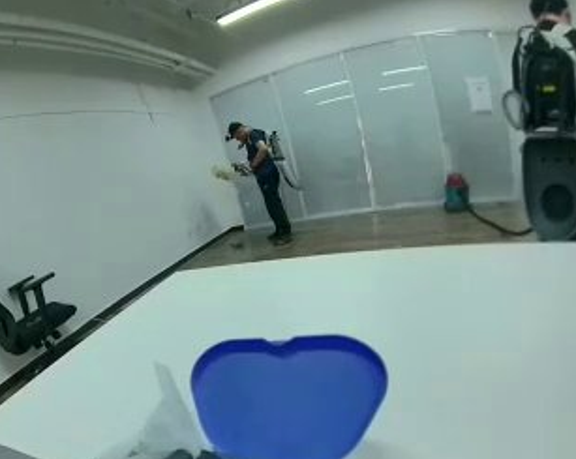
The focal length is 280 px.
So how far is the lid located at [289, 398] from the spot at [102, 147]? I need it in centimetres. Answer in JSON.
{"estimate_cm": 341}
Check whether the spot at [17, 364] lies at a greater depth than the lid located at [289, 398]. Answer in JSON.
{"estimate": true}
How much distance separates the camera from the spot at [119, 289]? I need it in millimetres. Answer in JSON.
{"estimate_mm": 2552}
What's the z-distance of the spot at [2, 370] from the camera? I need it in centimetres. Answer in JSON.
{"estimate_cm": 120}
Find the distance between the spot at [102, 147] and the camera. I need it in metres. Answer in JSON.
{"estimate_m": 2.73}
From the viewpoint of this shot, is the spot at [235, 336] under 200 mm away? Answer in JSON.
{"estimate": false}
